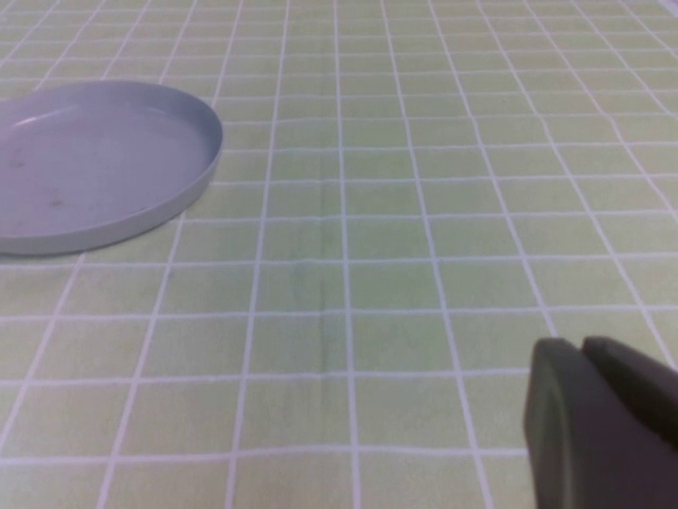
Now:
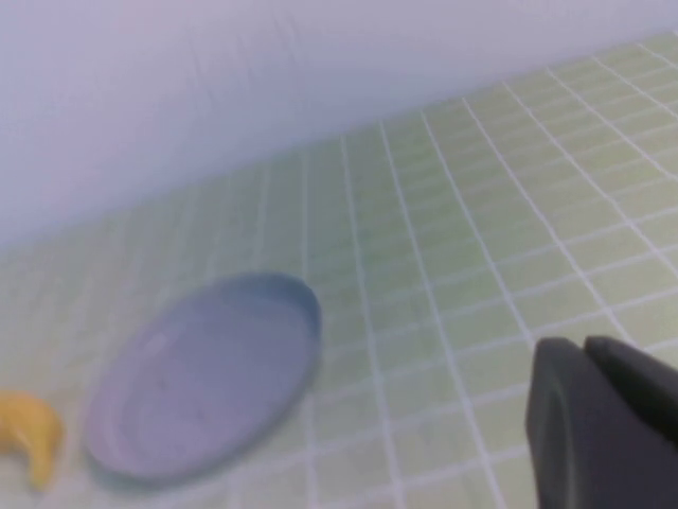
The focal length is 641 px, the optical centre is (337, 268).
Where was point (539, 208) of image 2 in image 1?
[471, 112]
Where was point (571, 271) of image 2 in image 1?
[483, 177]
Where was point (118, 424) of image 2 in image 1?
out of view
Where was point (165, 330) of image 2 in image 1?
[40, 113]
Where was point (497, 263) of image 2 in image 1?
[415, 150]
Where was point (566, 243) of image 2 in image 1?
[486, 150]
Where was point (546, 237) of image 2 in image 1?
[469, 139]
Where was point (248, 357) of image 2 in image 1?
[128, 165]
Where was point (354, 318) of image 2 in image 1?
[255, 160]
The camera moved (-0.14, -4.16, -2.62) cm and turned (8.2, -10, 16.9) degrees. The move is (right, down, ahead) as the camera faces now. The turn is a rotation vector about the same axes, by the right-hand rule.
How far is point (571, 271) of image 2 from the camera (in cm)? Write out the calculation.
In image 1: (483, 177)
Lens distortion: small
With the camera's turn undone = (483, 177) rotated by (-8.2, 10, -16.9) degrees = (581, 209)
Shift in y = 209 - 271 = -62 px
Pixels from centre = 209 - 268 = -59 px
Depth = (focal length × move down - pixels from centre × move ahead) / shift = (641 × (-4.16) - (-59) × (-2.62)) / (-62) = (-2666.56 - 154.58) / (-62) = -2821.14 / (-62) = 45.5 cm
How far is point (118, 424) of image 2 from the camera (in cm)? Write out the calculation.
In image 1: out of view, so can't triangulate
Depth ≈ 47.2 cm
